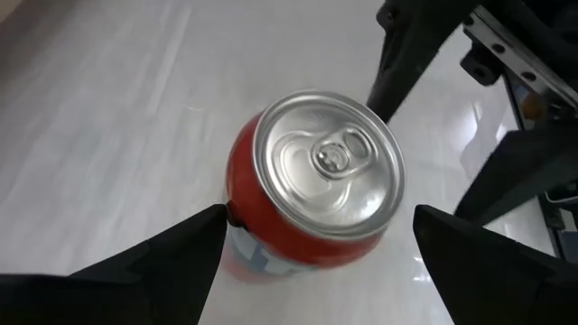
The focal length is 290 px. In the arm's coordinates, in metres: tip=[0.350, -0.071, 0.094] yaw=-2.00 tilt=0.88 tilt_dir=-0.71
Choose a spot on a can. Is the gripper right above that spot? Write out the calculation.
Can: pixel (316, 181)
Spot straight below the gripper: (318, 216)
Error right in the picture ≈ -0.011 m
Error up in the picture ≈ 0.000 m
Picture right, in the arm's axes = (cos(yaw), sin(yaw)) = (cos(-2.00), sin(-2.00)) = (-0.416, -0.909)
Picture up, in the arm's axes = (-sin(yaw), cos(yaw)) = (0.909, -0.416)
Move = error right × picture right + error up × picture up = -0.011 × (-0.416, -0.909) + 0.000 × (0.909, -0.416) = (0.005, 0.010) m
Goal = tip + move = (0.350, -0.071) + (0.005, 0.010) = (0.355, -0.061) m
Length of the move = √(0.005² + 0.010²) = 0.011 m
Lined up (within 0.02 m)? 0.011 < 0.02, so yes
